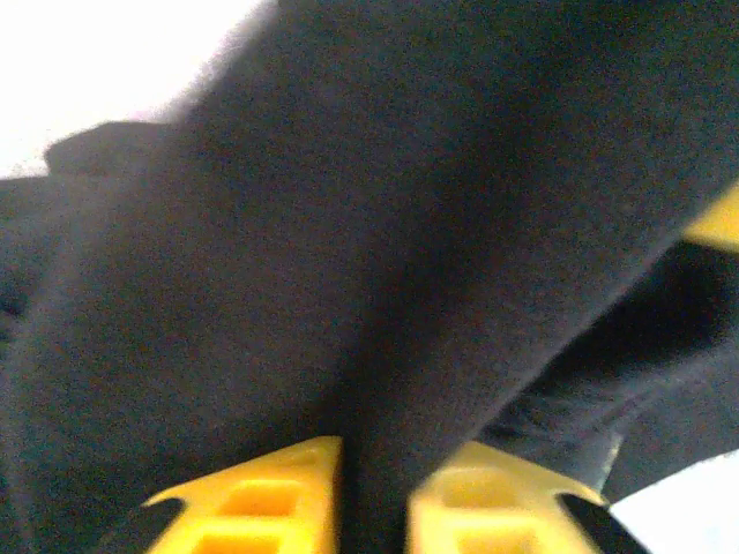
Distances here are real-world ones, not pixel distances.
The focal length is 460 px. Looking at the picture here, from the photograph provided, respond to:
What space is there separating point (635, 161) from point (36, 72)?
27.0cm

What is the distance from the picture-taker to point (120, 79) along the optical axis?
226 millimetres

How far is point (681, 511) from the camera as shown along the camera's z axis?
0.21 meters

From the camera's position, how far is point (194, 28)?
239mm

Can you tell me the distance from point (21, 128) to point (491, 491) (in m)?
0.25

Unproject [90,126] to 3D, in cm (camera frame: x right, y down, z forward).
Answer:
(-13.2, -7.3, 21.7)

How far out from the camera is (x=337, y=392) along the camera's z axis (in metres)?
0.08

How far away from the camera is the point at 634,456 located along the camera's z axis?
20.6 cm

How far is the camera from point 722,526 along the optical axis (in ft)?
0.70

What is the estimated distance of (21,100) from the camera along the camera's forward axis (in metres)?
0.21

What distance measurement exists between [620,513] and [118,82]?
12.52 inches

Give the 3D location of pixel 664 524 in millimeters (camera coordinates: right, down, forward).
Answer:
(140, 115, 209)

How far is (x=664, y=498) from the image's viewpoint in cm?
21.2

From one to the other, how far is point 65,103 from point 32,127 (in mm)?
19

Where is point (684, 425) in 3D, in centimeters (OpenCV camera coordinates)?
(15.1, 7.0, 21.2)

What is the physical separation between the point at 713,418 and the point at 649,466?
0.04 meters

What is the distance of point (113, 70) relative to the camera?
22.6 cm

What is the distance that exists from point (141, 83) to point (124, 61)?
1.5 cm
